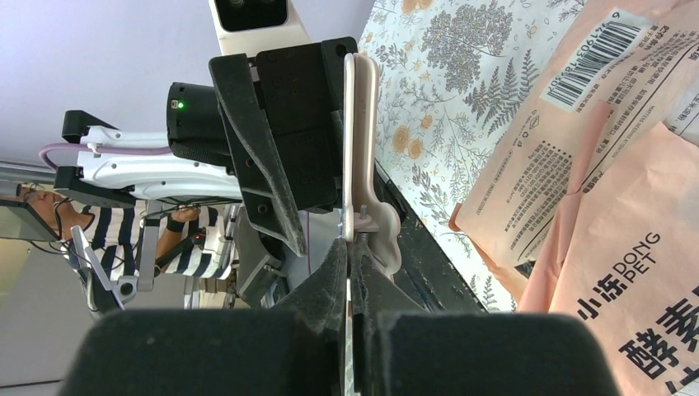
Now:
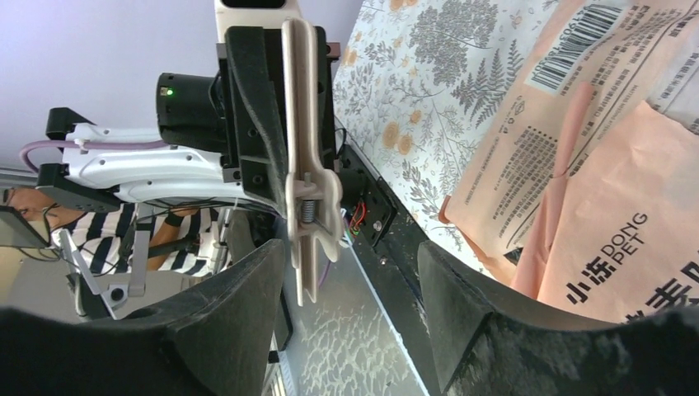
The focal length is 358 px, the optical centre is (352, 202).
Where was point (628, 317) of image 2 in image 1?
[638, 334]
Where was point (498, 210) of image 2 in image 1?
[510, 223]
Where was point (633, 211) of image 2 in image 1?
[646, 231]
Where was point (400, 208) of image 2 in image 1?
[409, 212]
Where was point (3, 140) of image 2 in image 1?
[17, 136]
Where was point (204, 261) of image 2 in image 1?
[209, 255]
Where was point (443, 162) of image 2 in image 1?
[453, 168]
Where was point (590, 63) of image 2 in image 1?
[607, 82]
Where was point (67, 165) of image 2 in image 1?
[81, 168]
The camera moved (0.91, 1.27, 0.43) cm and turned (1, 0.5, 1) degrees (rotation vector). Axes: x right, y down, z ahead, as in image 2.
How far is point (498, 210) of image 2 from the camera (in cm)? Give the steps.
Same point in image 1: (510, 223)
Lens distortion: small
With the camera's turn undone = (510, 223) rotated by (-1, -0.5, -1) degrees = (507, 226)
Parallax in y = 226 - 210 = 16 px
Pixels from centre = 226 - 202 = 24 px
Depth = (focal length × move down - pixels from centre × move ahead) / parallax = (358 × 1.27 - 24 × 0.43) / 16 = (454.66 - 10.32) / 16 = 444.34 / 16 = 27.8 cm
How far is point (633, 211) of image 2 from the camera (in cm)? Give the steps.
Same point in image 1: (646, 231)
Lens distortion: small
With the camera's turn undone = (646, 231) rotated by (-1, -0.5, -1) degrees = (642, 232)
Parallax in y = 232 - 211 = 21 px
Pixels from centre = 232 - 202 = 30 px
Depth = (focal length × move down - pixels from centre × move ahead) / parallax = (358 × 1.27 - 30 × 0.43) / 21 = (454.66 - 12.9) / 21 = 441.76 / 21 = 21.0 cm
